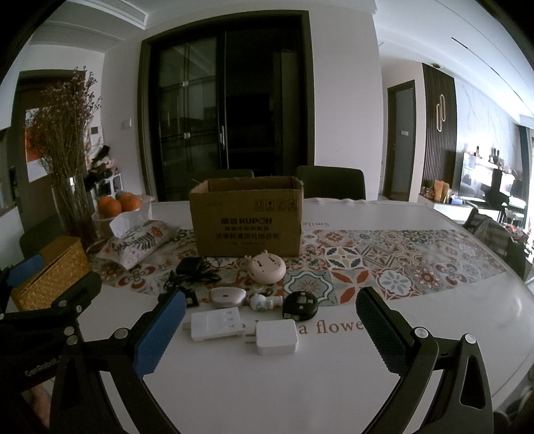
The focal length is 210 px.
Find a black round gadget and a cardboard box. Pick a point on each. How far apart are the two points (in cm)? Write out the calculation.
Black round gadget: at (301, 305), depth ~ 28.7 cm
Cardboard box: at (238, 216), depth ~ 40.1 cm
Difference in the image plane ~ 17.5 cm
Depth difference = 40.1 - 28.7 = 11.4 cm
Total distance = sqrt(difference in the image plane**2 + depth difference**2) = sqrt(17.5**2 + 11.4**2) = 20.9 cm
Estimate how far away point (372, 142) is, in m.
1.44
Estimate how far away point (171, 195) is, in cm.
184.1
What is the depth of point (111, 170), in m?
1.50
